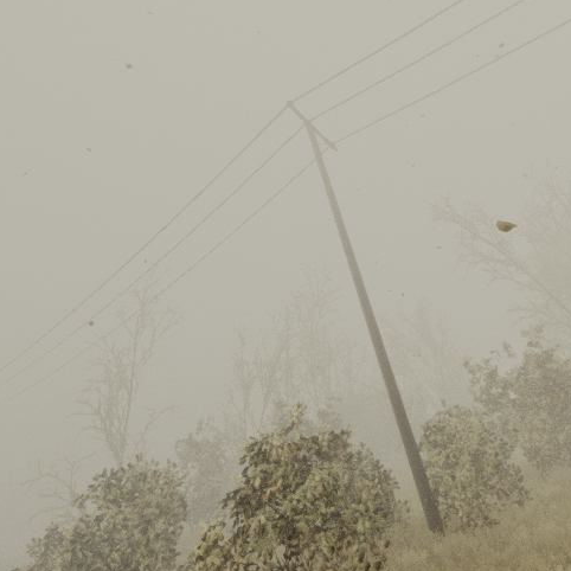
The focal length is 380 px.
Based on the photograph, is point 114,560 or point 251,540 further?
point 114,560

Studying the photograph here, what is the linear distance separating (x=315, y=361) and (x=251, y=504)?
730 inches

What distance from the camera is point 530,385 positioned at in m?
10.3

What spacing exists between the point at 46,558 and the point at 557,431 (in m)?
14.9

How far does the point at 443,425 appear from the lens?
8.78m

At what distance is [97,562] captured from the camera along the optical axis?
933 cm

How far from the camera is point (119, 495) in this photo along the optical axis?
10.4 metres

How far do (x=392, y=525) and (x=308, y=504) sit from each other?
3927mm

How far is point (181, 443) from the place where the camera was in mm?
21501

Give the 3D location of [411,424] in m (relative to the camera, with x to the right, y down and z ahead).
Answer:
(8.42, 9.01, 25.04)

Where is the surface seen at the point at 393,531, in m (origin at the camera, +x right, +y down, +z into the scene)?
(2.51, 5.49, 8.88)

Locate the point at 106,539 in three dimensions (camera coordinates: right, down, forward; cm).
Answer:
(-425, 609, 1023)

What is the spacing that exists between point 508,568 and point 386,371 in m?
4.09

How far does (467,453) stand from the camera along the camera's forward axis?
8179 mm

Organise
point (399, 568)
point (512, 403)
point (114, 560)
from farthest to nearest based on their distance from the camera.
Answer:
point (512, 403) > point (114, 560) > point (399, 568)

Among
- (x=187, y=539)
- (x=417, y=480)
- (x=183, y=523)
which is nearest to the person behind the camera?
(x=417, y=480)

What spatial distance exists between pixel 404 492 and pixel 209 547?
29.4ft

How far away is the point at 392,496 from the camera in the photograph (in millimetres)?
9382

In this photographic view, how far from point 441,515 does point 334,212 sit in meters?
8.06

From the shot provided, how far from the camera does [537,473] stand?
10.5 meters

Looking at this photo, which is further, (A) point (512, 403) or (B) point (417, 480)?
(A) point (512, 403)

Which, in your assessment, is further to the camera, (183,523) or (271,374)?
(183,523)

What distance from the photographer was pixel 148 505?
1022 centimetres
